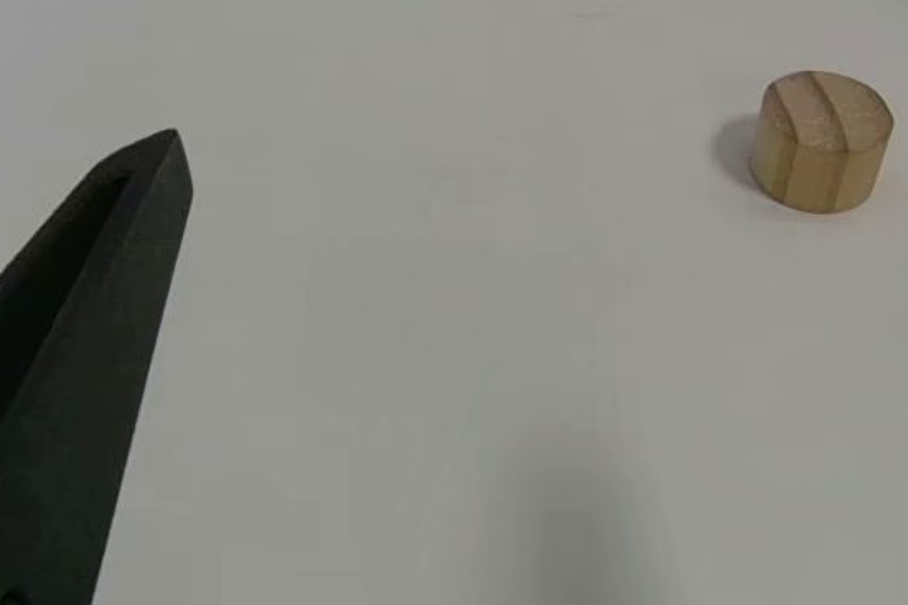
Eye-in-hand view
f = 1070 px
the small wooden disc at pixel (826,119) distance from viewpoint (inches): 10.1
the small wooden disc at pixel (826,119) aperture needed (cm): 3.1
